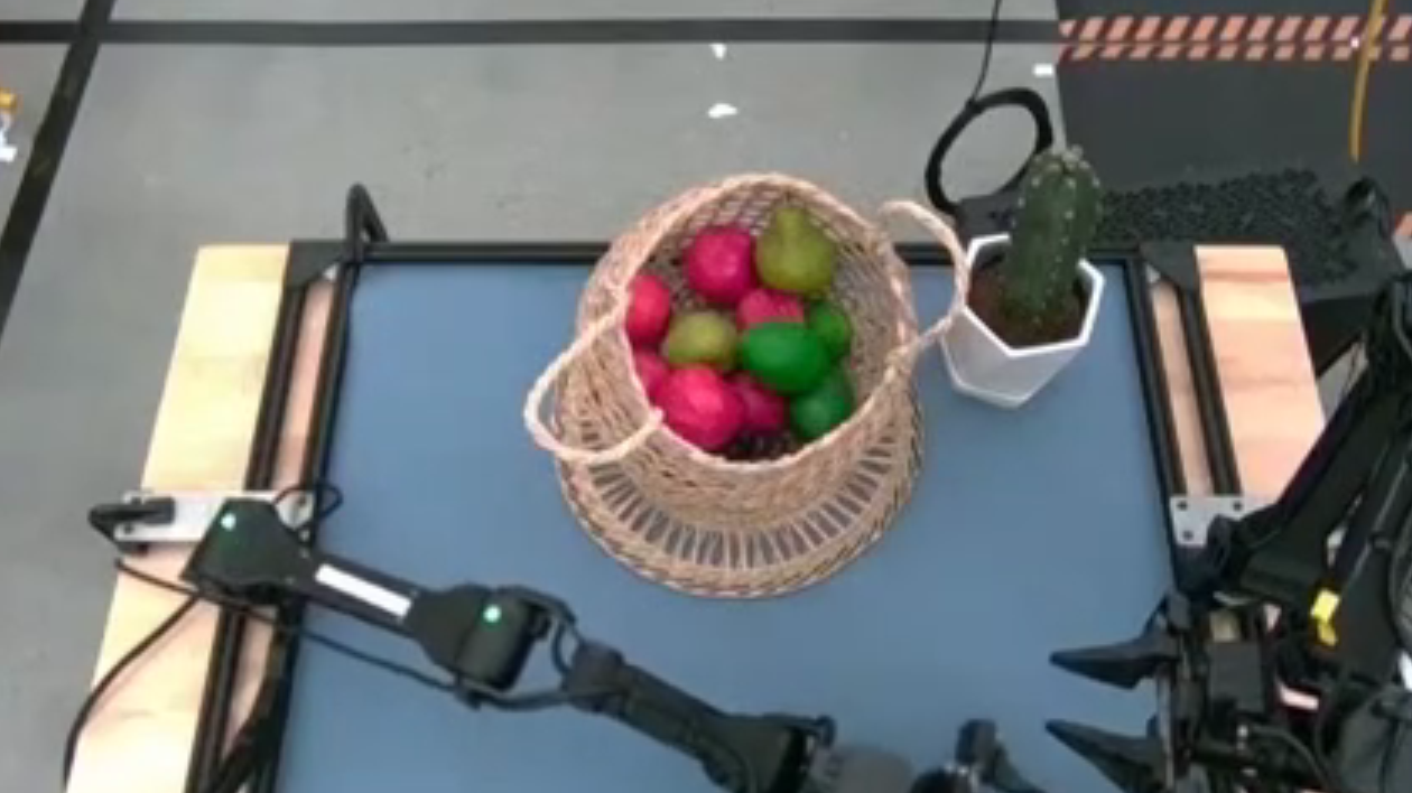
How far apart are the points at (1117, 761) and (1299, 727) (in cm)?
12.1
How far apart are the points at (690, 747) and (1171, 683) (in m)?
0.36
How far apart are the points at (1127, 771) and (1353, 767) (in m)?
0.14
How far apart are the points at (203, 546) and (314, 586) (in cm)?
11.1
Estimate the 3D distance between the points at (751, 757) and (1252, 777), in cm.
36.8
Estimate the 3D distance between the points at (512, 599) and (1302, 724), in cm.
57.0
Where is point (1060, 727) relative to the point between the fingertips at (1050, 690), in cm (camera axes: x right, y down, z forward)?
-0.1, 1.8, -2.6
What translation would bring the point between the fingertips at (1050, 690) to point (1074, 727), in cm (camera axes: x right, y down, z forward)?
0.7, 1.8, -2.8
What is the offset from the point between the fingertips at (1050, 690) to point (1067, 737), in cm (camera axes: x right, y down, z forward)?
0.5, 2.6, -2.3
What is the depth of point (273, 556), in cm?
90.2
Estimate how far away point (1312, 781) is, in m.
0.71
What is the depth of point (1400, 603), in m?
0.72
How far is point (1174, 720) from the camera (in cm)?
73.6
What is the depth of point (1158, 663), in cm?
76.1
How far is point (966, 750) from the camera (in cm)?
88.8
